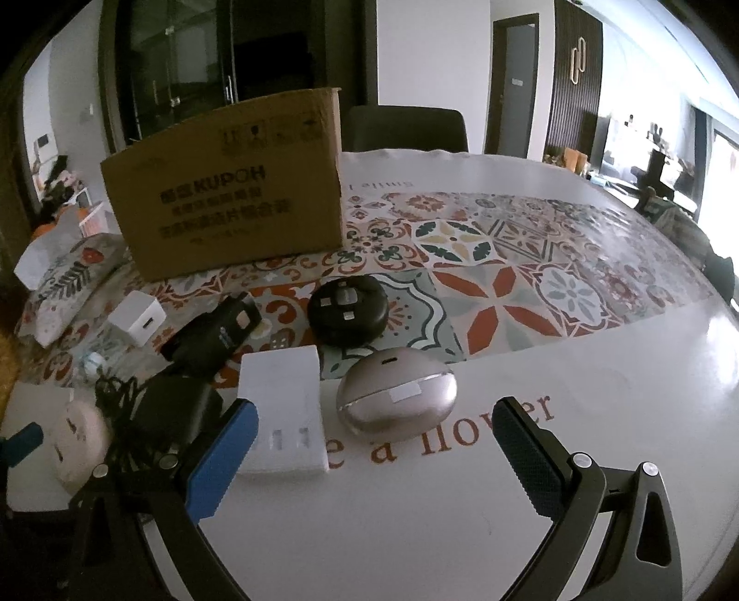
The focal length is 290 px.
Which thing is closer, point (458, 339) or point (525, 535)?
point (525, 535)

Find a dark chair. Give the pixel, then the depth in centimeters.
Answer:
(407, 128), 69.9 centimeters

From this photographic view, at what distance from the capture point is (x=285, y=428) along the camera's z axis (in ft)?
0.43

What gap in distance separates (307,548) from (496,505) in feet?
0.31

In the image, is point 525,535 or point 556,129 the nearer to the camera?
point 525,535

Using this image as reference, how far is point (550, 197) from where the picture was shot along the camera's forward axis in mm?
414

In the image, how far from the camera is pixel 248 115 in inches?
6.19

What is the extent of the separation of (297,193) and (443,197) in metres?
0.24

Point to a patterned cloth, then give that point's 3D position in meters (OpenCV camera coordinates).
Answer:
(509,259), at (0.136, -0.060, 0.260)

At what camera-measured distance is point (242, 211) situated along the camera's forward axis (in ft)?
0.70

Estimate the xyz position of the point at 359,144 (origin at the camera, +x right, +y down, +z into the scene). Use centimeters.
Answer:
(-4.1, -50.5, 71.7)

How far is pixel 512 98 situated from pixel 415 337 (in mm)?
3553

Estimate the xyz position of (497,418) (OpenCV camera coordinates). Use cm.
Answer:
(4.9, 4.0, 10.1)

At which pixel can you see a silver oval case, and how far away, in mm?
(397, 395), 129 mm

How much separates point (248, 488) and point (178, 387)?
69 millimetres

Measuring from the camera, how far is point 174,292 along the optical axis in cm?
23.5

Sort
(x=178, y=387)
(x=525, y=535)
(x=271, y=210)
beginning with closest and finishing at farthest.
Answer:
(x=525, y=535) < (x=178, y=387) < (x=271, y=210)

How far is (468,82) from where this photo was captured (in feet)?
3.42

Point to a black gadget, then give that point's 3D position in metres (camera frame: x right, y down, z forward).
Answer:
[212,338], at (-0.103, 0.013, 0.161)

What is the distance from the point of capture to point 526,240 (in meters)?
0.29

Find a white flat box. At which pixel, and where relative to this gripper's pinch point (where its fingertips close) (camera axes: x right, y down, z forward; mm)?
(281, 407), offset (-49, 10, 9)

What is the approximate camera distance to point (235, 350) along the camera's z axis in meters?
0.18
